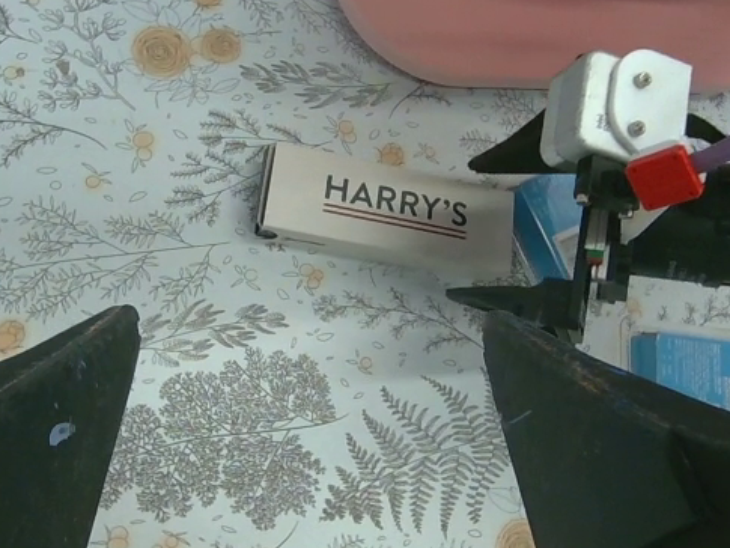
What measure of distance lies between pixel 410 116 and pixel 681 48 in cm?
23.1

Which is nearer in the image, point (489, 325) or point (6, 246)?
point (489, 325)

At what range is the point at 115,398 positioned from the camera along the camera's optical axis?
13.1 cm

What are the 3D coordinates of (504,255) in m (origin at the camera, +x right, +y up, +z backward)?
(0.091, 0.013, -0.395)

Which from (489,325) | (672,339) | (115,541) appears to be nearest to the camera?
(489,325)

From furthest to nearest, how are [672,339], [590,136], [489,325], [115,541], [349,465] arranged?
1. [672,339]
2. [349,465]
3. [115,541]
4. [590,136]
5. [489,325]

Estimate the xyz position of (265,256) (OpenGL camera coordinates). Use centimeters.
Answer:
(-6.5, 1.1, -38.3)

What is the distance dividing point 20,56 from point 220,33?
0.435 feet

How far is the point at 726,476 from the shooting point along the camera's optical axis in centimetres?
6.7

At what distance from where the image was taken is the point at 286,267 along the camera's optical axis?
386 mm

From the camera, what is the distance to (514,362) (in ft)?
0.429

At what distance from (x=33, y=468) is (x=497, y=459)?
0.354 meters

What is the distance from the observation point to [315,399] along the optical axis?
14.85 inches

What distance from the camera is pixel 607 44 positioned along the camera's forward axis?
45.9 centimetres

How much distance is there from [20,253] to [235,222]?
5.22 inches

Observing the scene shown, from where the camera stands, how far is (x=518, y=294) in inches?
12.36

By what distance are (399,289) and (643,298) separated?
0.193 meters

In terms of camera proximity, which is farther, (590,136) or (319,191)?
(319,191)

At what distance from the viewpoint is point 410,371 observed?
0.398 m

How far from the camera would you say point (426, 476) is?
1.278ft

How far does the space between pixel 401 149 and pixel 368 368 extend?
15.6 cm

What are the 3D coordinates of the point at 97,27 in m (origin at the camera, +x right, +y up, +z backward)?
(-0.181, 0.166, -0.377)

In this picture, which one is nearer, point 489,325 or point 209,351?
point 489,325
